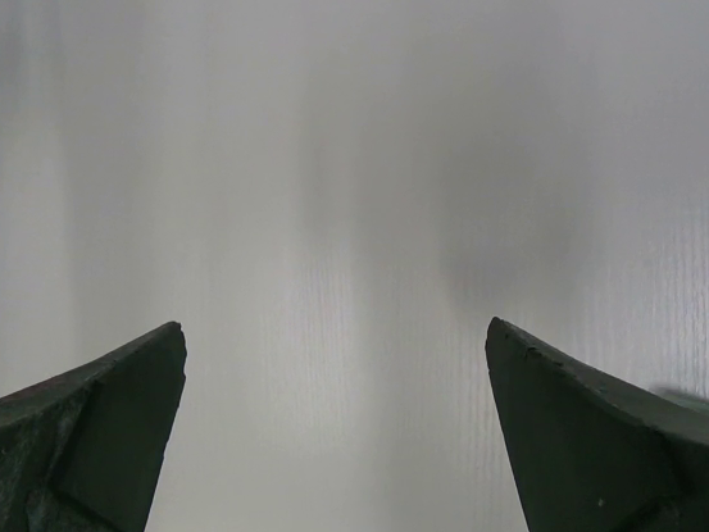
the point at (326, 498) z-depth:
0.319 m
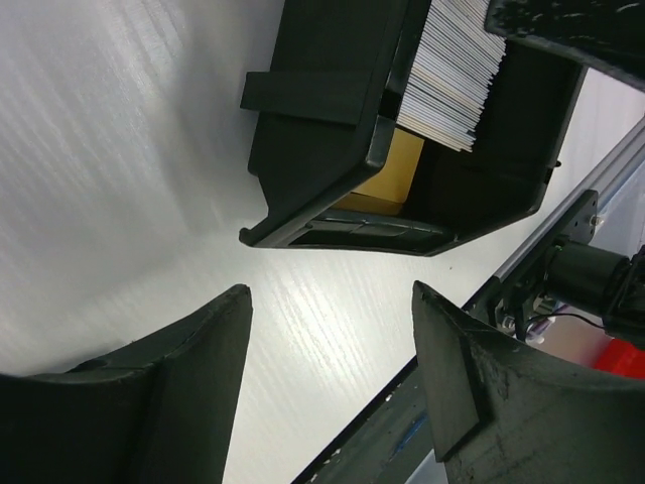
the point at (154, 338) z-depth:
0.092 m
